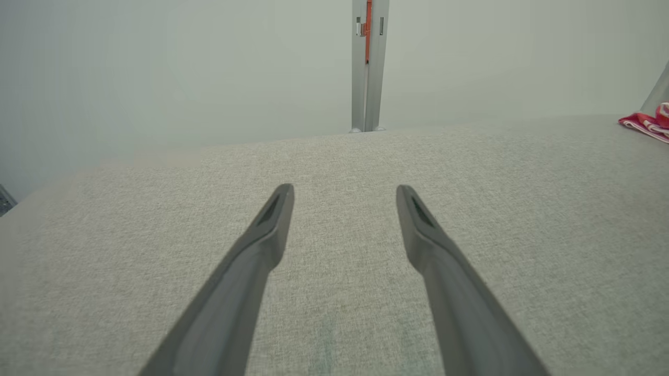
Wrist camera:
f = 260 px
The camera is separated from the spot at 314,193 by 255mm.
From the lens, the spot at 583,252 is about 189mm away.
For the spot at 358,23 versus the spot at 316,192, the deeper object is the spot at 358,23.
Seen from the camera, the spot at 483,56 lies at a depth of 637mm.
The photo places the spot at 52,150 at a depth of 611mm.
The photo places the spot at 341,343 at a depth of 147mm.
The actual distance between the spot at 358,23 and the spot at 314,193 is close to 477mm.
